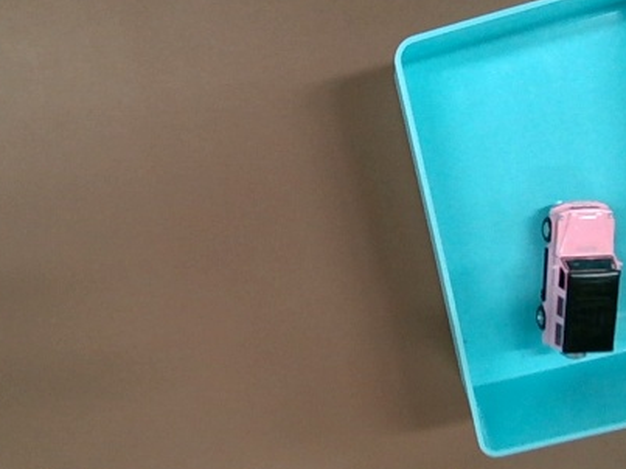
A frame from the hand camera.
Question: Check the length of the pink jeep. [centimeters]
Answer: 12.8 centimeters

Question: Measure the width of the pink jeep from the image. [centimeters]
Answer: 6.1 centimeters

